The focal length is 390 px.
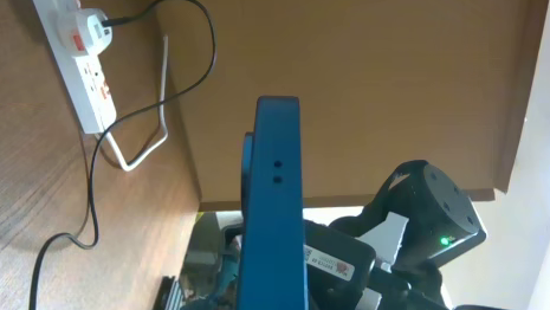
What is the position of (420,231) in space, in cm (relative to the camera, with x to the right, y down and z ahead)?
(9.5, 5.0, 25.0)

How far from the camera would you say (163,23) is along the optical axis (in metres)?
0.836

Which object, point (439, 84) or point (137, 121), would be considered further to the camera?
point (439, 84)

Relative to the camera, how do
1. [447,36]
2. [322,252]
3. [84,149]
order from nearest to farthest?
[322,252] < [84,149] < [447,36]

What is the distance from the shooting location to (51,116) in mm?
436

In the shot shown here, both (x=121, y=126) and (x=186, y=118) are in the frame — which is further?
(x=186, y=118)

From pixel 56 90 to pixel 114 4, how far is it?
0.787ft

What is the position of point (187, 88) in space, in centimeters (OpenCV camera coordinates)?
(-20.4, -15.5, 90.2)

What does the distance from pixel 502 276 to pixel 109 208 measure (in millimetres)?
3620

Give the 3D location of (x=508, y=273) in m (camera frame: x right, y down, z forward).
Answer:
(1.996, 1.019, 3.237)

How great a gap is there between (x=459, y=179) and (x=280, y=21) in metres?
0.595

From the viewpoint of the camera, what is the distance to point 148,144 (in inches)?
27.85

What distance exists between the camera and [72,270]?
0.446m

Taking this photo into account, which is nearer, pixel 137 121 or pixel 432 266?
pixel 432 266

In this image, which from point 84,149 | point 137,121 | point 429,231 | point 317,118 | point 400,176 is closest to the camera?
point 429,231

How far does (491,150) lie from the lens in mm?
937

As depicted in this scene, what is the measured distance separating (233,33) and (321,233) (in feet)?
2.356

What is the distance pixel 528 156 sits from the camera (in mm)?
2776

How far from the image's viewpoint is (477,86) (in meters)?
0.862

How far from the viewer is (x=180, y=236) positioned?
84.4cm

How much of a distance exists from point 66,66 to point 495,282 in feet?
12.347

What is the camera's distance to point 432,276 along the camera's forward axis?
272 mm

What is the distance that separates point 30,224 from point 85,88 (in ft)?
0.581
